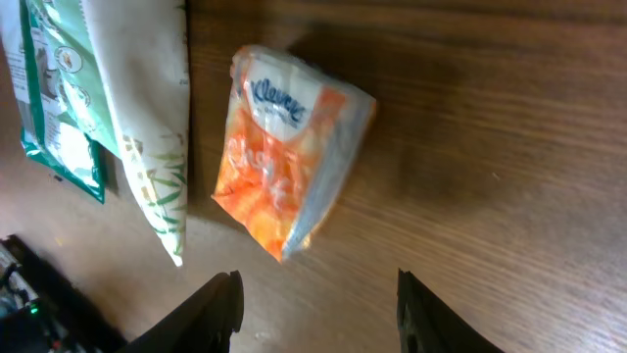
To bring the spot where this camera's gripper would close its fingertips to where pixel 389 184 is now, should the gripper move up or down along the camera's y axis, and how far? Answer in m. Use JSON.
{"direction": "up", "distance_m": 0.031}

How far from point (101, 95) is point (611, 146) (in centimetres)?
21.8

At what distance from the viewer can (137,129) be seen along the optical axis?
0.148m

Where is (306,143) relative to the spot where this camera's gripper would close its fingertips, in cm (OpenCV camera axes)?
(-0.1, -4.6, 1.6)

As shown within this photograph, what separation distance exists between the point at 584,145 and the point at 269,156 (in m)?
0.100

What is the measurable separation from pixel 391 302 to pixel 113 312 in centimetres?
33.4

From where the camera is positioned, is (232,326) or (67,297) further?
(67,297)

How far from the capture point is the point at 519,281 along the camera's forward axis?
0.355ft

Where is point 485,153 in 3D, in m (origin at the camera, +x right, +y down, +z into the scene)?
(0.058, -0.007, 0.105)

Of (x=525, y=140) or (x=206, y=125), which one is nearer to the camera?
(x=525, y=140)

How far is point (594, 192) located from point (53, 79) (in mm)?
319

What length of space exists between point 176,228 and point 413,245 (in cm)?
12.0

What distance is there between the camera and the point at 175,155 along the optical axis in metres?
0.165

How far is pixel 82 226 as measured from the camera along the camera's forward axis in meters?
0.329

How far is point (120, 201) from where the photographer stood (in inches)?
10.44

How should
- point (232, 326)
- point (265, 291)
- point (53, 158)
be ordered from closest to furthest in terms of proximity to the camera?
point (232, 326) < point (265, 291) < point (53, 158)

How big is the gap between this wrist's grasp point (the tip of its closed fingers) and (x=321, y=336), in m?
0.091

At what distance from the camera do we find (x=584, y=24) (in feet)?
0.276

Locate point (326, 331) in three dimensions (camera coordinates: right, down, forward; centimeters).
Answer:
(0.8, 8.2, 16.6)

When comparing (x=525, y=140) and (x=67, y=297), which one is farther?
(x=67, y=297)

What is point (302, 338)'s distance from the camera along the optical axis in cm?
17.8

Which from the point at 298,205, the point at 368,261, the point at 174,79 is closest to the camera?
the point at 298,205

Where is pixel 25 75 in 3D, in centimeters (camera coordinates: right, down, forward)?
(-24.0, -8.4, 26.5)

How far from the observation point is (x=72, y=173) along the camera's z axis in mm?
272

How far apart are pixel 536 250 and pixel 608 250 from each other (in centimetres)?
1.7

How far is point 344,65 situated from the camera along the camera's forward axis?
0.409ft

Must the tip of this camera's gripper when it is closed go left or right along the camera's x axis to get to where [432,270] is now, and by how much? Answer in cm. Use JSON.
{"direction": "right", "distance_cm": 4.8}
